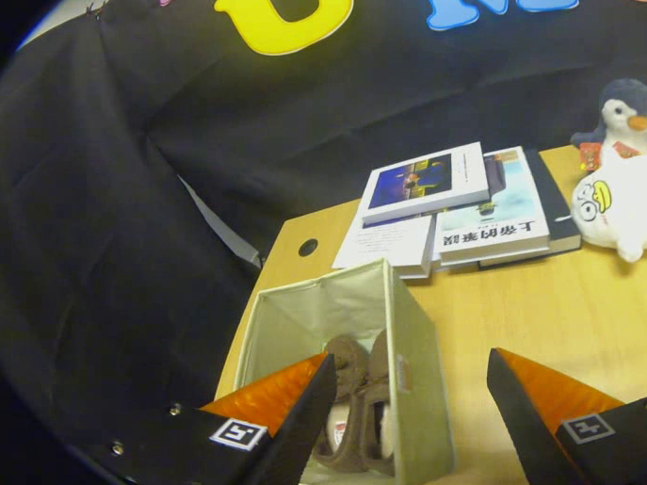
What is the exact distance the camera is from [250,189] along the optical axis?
96.0 centimetres

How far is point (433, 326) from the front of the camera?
408 millimetres

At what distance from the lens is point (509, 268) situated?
403 mm

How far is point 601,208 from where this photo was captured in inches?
11.00

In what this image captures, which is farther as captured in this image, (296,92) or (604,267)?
(296,92)

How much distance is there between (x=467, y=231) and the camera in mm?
412

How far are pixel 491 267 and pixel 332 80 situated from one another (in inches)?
23.27

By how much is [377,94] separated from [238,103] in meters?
0.376

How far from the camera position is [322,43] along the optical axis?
580 mm

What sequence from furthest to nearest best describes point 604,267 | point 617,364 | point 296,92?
point 296,92 → point 604,267 → point 617,364

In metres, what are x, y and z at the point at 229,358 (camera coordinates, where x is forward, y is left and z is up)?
(0.627, 0.226, -0.286)

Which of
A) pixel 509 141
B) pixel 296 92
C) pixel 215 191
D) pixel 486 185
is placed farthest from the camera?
pixel 215 191

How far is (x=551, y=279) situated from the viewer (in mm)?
344

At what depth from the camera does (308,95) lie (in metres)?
0.689

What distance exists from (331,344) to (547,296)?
1.075 ft

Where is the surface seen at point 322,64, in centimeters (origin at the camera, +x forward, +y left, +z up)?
(61.9, 3.5, 47.3)

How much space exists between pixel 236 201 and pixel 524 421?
1.033m

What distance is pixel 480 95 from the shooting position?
55.6 centimetres

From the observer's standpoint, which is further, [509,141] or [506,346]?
[509,141]

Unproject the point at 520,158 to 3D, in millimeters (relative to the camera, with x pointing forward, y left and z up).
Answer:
(459, -347, 180)

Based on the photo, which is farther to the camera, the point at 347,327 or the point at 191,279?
the point at 191,279

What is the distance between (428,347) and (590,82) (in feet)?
2.353

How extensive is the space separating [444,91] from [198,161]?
761 mm
